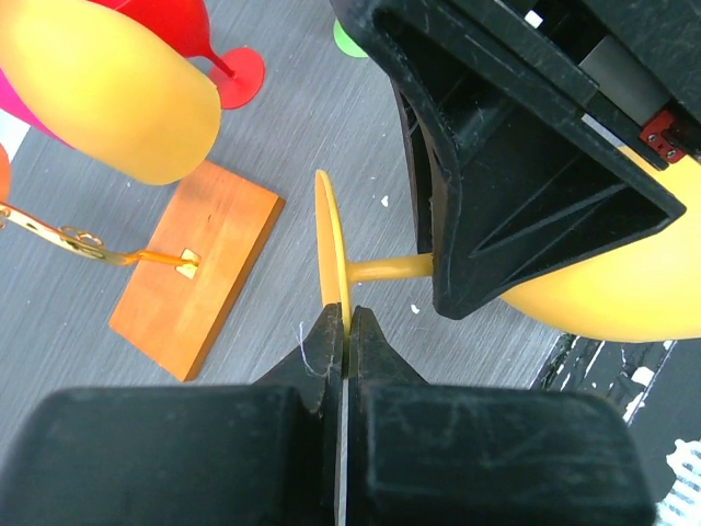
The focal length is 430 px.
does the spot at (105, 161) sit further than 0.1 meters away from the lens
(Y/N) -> Y.
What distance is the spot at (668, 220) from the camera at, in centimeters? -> 11 centimeters or so.
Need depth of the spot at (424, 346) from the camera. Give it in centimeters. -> The spot at (424, 346) sits about 38 centimeters away.
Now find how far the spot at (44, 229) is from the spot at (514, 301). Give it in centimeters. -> It's about 30 centimeters.
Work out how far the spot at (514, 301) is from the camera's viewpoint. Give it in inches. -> I'd say 7 inches.
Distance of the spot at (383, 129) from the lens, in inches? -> About 17 inches from the camera.
